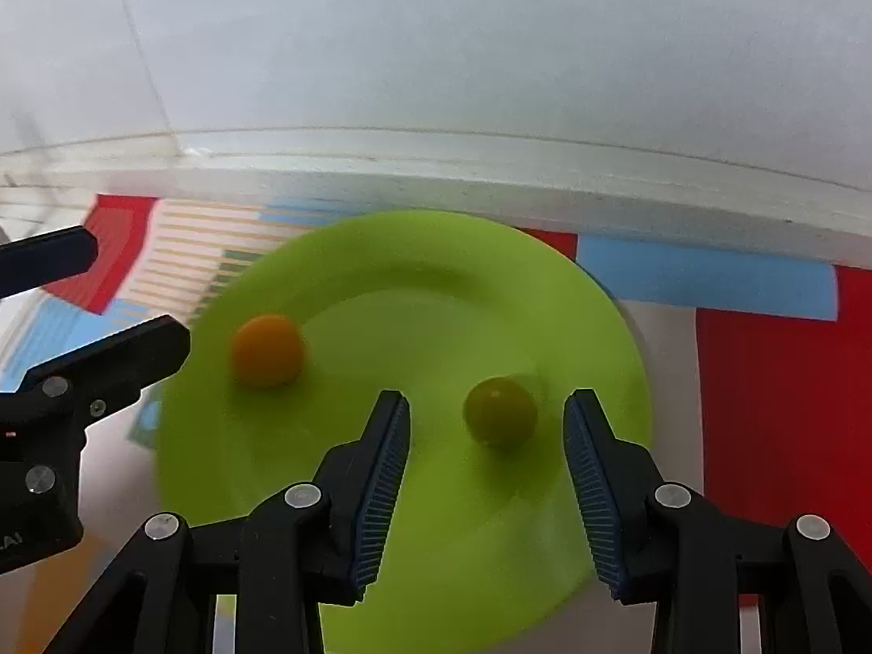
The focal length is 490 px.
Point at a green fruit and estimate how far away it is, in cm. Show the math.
Position in the image: (500, 411)
Endpoints: (478, 383), (523, 443)
Apparent span = sqrt((523 - 478)^2 + (443 - 383)^2) = 75 px
Real span ≈ 2.9 cm
Depth = focal length * real span / apparent span = 490 * 2.9 / 75 = 18.9 cm
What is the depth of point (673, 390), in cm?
21.1
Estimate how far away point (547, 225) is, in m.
0.262
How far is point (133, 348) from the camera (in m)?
0.102
